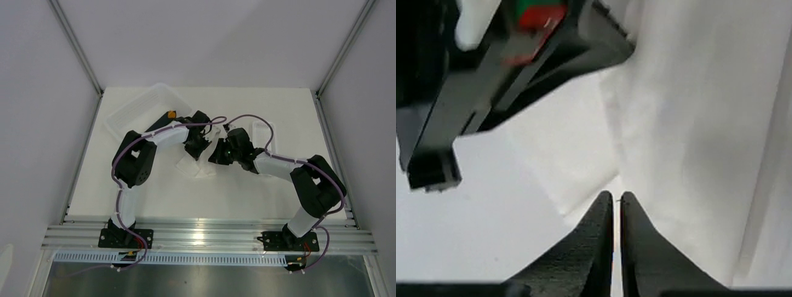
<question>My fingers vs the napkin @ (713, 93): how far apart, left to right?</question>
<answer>Right: 1.5 inches.</answer>
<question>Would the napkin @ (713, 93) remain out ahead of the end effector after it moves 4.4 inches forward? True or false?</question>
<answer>False.</answer>
